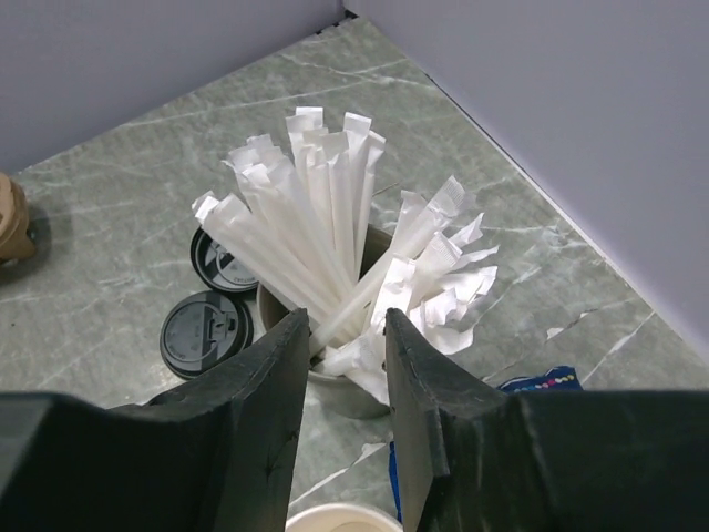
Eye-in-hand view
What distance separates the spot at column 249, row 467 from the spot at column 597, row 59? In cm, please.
It's about 37.6 cm.
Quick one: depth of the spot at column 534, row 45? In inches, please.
The depth is 14.9 in.
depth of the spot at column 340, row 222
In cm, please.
25.8 cm.
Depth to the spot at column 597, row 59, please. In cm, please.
I'd estimate 32.9 cm.
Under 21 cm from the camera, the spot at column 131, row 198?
nope
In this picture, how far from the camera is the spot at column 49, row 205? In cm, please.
I'd estimate 51.7 cm.
